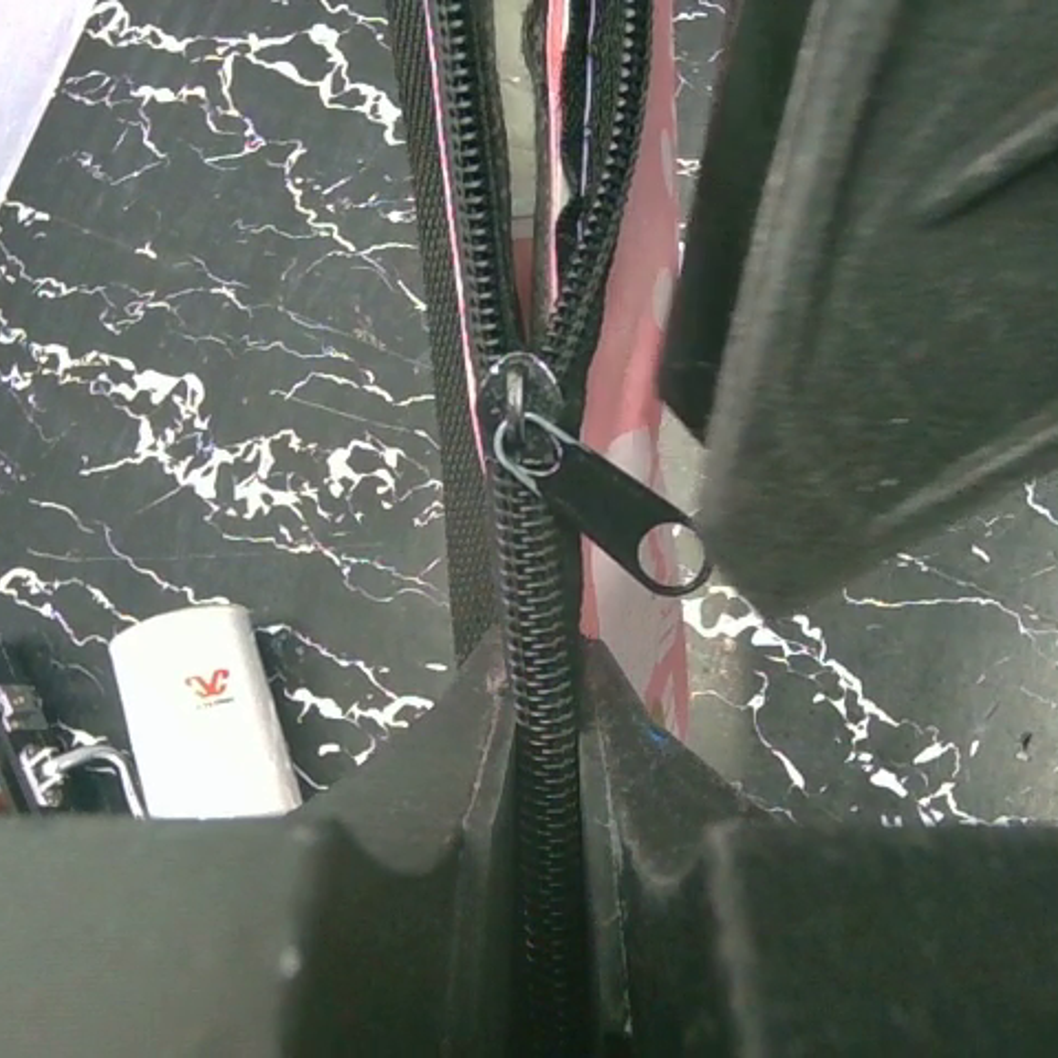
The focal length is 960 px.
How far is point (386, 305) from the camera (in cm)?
49.7
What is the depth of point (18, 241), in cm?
59.2
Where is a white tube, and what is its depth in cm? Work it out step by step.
Pixel: (212, 761)
Endpoints: (131, 736), (272, 701)
Size in the image = √((272 - 131)² + (736 - 701)²) = 145 px
True size ≈ 6.3 cm
Depth = focal length × true size / size in the image = 960 × 6.3 / 145 = 41.7 cm
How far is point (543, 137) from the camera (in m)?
0.114
